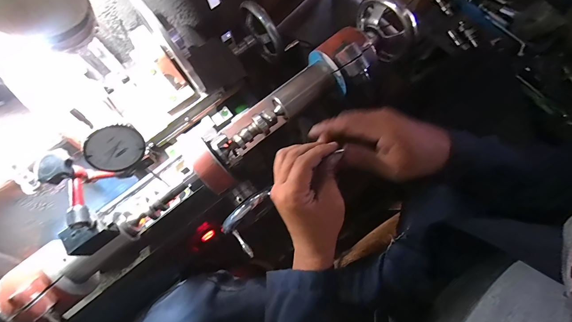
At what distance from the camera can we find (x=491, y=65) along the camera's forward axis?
637mm

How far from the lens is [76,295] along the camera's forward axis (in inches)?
12.88

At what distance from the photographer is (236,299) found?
0.398 metres

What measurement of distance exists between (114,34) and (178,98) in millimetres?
288

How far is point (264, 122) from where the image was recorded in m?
0.372

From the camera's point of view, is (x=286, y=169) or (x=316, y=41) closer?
(x=286, y=169)

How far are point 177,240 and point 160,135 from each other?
348mm

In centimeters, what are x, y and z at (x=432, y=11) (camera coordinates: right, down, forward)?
(36.2, -37.1, 68.3)

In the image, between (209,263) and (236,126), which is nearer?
(236,126)

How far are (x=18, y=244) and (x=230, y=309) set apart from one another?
388mm

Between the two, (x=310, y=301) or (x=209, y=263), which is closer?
(x=310, y=301)

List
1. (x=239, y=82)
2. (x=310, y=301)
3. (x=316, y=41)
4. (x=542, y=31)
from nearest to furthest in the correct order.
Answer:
(x=310, y=301)
(x=239, y=82)
(x=542, y=31)
(x=316, y=41)

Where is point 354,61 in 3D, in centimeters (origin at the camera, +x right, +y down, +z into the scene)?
(8.6, -12.7, 34.7)

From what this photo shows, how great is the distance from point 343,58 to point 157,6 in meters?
0.518

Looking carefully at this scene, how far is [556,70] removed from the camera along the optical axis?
605 millimetres

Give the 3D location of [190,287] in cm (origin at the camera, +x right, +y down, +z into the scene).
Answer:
(-13.8, 18.3, 39.6)

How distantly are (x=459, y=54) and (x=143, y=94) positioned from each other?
71.5cm

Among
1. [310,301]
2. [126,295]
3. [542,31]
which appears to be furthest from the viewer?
[126,295]

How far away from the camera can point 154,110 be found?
49.3cm

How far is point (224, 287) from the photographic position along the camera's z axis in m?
0.432

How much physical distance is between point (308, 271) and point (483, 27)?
2.393 feet

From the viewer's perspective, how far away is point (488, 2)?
26.29 inches

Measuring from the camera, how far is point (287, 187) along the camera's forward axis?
0.296 metres
